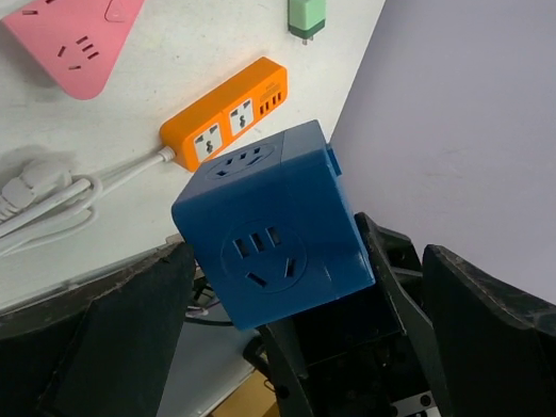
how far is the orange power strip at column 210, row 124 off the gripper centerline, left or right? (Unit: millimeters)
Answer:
107 mm left, more or less.
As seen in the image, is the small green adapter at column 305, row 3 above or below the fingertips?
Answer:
In the image, the small green adapter at column 305, row 3 is above the fingertips.
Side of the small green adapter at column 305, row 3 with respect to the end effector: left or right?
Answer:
From what I can see, left.
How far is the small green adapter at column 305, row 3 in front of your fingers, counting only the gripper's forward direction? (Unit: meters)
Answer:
0.376 m along the approach axis.
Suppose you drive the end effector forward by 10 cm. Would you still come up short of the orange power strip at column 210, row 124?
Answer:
Yes.
